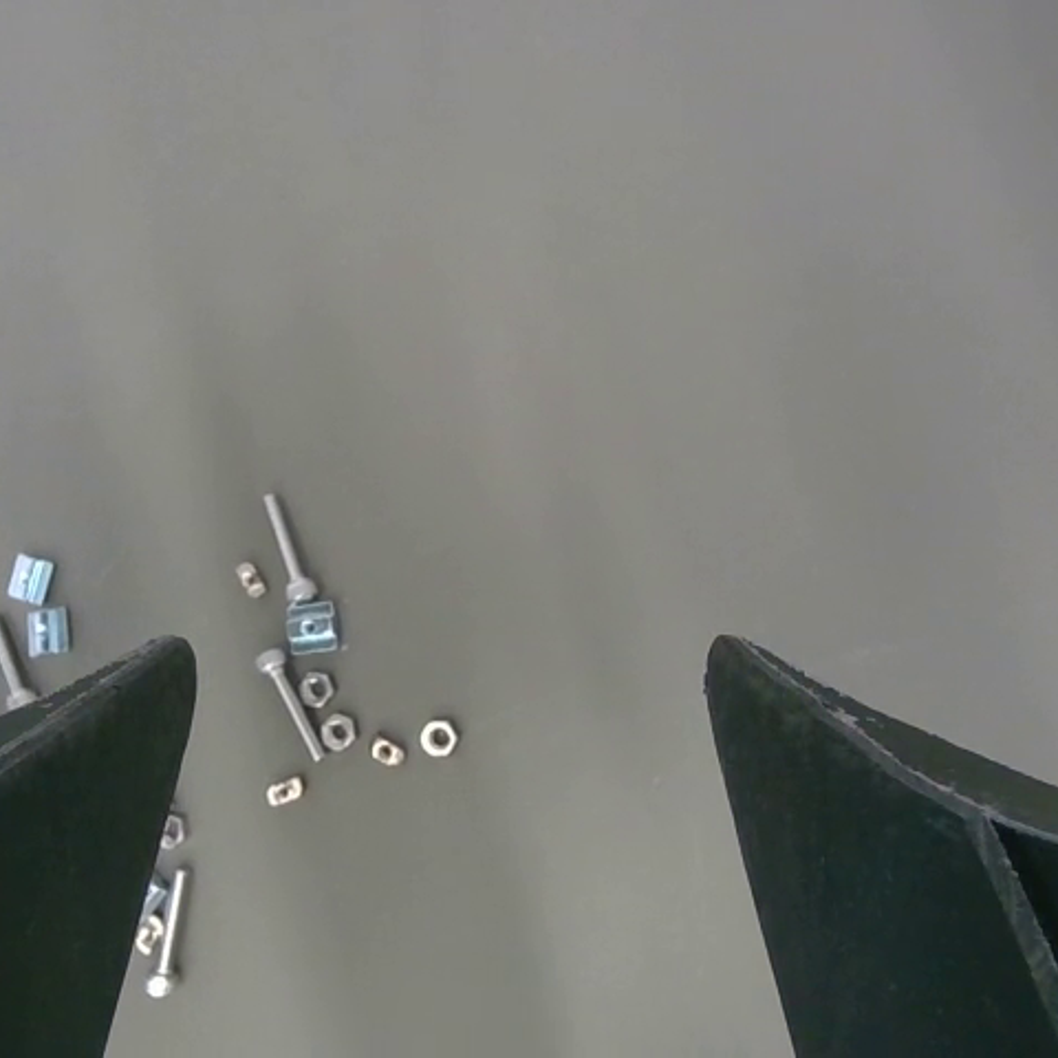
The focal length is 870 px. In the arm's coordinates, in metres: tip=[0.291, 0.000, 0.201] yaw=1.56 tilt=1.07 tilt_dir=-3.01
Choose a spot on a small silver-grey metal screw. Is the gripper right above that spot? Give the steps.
Small silver-grey metal screw: pixel (164, 979)
Where the gripper would land: (576, 676)
Error right in the image ≈ -0.172 m
Error up in the image ≈ -0.123 m
Image right, in the arm's axes = (cos(yaw), sin(yaw)) = (cos(1.56), sin(1.56)) = (0.011, 1.000)
Image up, in the arm's axes = (-sin(yaw), cos(yaw)) = (-1.000, 0.011)
Move = error right × image right + error up × image up = -0.172 × (0.011, 1.000) + (-0.123) × (-1.000, 0.011) = (0.121, -0.173) m
New position = tip + move = (0.291, 0.000) + (0.121, -0.173) = (0.412, -0.173) m
Length of the move = √(0.121² + (-0.173)²) = 0.211 m
Lined up (within 0.02 m)? 0.211 ≥ 0.02, so no
